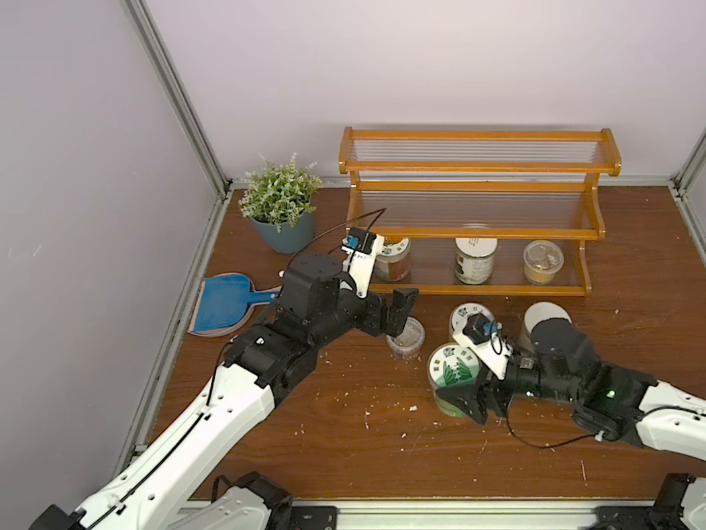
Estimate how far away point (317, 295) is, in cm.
57.3
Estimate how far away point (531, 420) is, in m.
0.86
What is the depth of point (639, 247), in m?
1.11
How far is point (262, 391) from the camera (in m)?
0.51
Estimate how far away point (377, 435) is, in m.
0.85
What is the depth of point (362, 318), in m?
0.67
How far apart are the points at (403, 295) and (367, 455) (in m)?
0.33
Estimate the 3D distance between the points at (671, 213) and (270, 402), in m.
1.04
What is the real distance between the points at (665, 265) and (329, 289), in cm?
83.0
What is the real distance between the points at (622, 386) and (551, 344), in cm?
10.0
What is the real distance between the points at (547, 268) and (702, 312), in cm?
33.9
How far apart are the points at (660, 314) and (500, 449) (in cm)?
43.9
